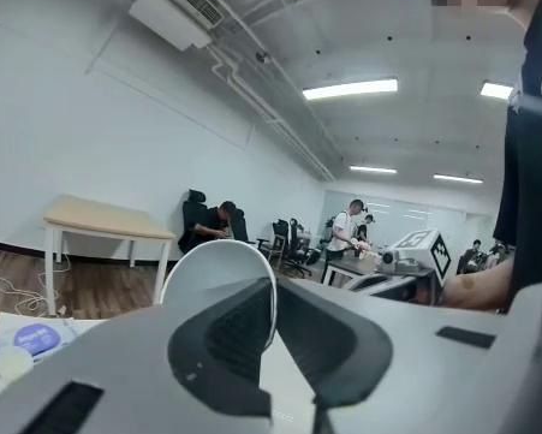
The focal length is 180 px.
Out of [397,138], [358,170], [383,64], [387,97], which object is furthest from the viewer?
[358,170]

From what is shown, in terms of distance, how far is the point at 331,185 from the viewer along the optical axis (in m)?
5.955

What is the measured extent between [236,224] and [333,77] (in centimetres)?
311.2

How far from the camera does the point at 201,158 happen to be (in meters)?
2.529

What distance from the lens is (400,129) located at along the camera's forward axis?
3.373 m

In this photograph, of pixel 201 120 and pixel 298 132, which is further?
pixel 298 132

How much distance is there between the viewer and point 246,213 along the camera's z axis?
360.0 centimetres

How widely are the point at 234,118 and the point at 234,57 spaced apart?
3.592 ft

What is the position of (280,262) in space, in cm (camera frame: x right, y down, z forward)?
(22.3, 106.6, 421.1)

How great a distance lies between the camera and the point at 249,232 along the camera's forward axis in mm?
3773

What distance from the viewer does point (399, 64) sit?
1759mm

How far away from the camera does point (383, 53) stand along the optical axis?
1.684 metres

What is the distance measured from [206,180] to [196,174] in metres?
0.198

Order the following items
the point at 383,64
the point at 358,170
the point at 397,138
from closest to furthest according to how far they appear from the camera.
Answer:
the point at 383,64 < the point at 397,138 < the point at 358,170

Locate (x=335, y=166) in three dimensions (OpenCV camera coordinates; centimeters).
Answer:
(224.7, -170.3, 588.0)

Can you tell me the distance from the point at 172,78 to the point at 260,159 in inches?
85.72

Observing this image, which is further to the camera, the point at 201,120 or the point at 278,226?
the point at 278,226

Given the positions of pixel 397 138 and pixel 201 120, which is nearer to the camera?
pixel 201 120

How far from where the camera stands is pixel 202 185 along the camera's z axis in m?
2.667

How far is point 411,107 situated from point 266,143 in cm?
304.3

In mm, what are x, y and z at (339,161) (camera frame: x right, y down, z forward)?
(2370, -1862, 5819)

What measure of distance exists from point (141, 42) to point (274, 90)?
2294 mm

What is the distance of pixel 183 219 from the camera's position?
2525mm
